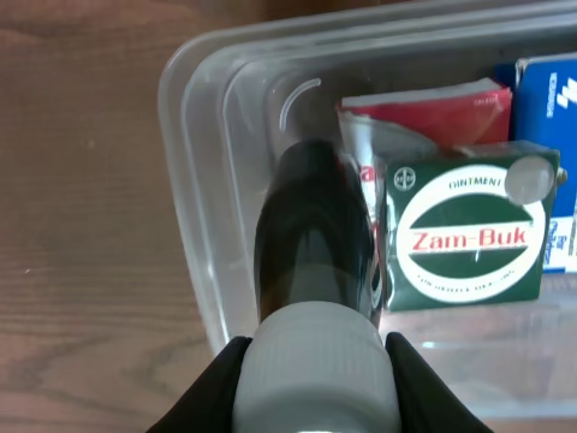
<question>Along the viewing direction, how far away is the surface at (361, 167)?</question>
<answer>Approx. 160mm.</answer>
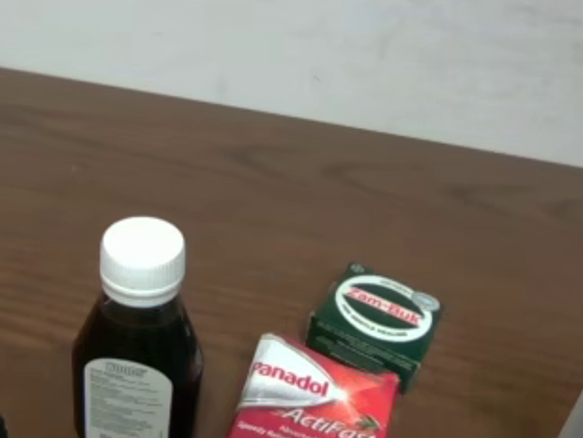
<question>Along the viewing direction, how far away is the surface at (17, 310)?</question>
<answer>Approx. 333mm.</answer>
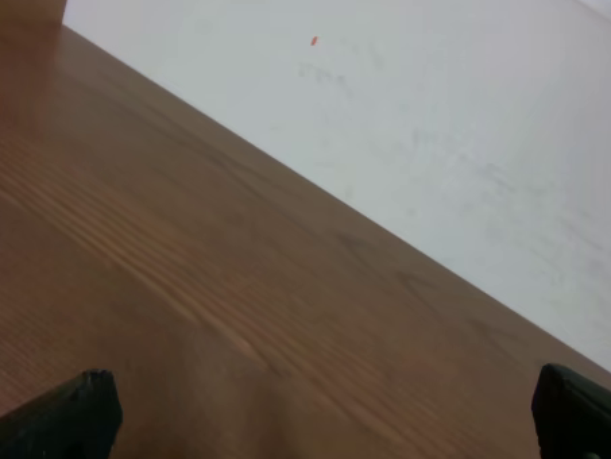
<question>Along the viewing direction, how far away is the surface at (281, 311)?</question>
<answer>Approx. 383mm.</answer>
